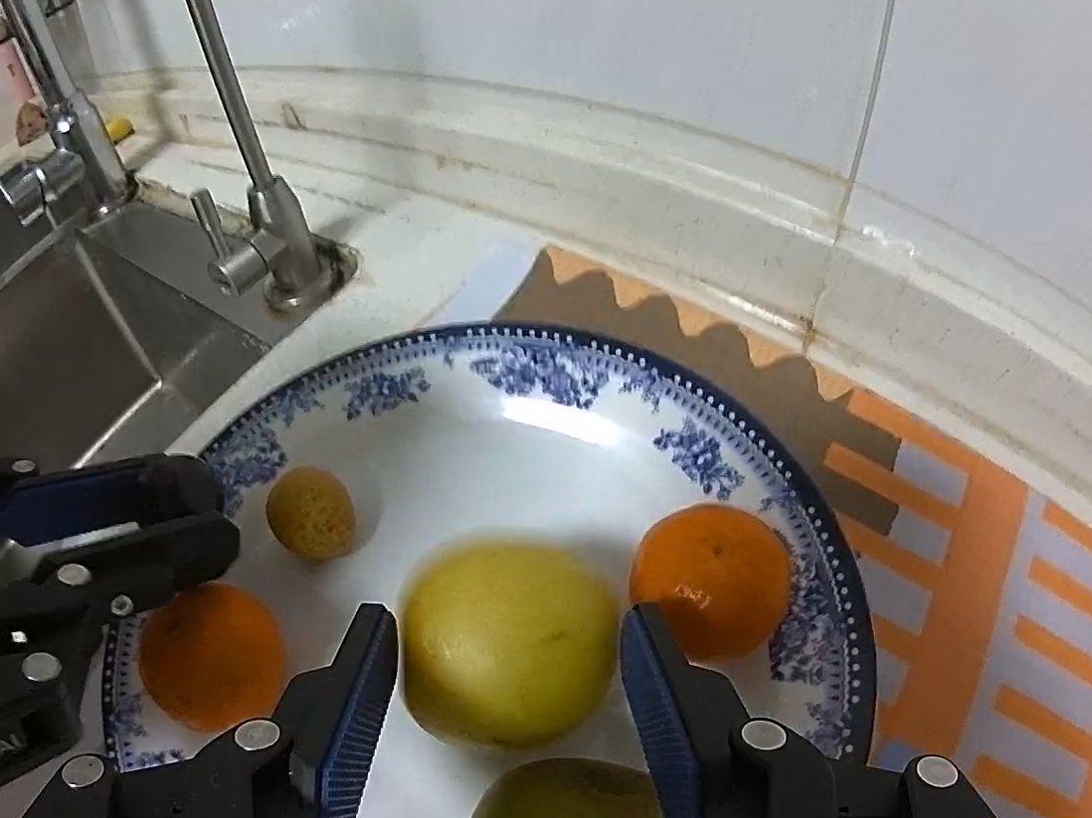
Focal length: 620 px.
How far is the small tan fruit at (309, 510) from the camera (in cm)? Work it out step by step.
Actual span ~ 2.8 cm
Opposite edges: (295, 467), (326, 560)
Apparent span = sqrt((326 - 295)**2 + (560 - 467)**2) = 98 px
Depth = focal length * actual span / apparent span = 620 * 2.8 / 98 = 17.7 cm
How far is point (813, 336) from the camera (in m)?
0.21
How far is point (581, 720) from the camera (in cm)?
10.6
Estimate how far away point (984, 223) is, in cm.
15.0
